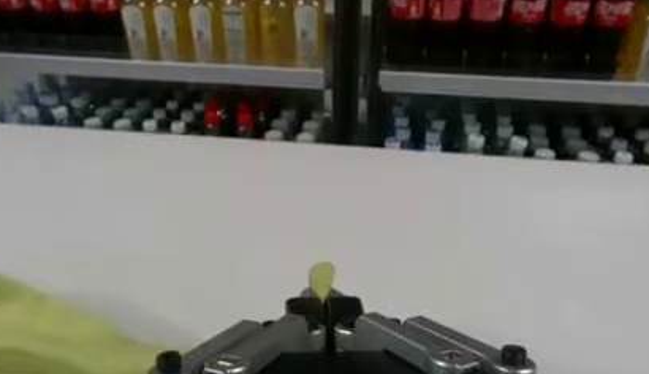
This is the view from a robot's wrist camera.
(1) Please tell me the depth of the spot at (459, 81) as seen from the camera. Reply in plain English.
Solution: It's 98cm away.
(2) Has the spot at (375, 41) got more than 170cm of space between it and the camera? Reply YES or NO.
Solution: NO
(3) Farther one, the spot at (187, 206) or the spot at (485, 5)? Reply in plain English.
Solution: The spot at (485, 5) is further.
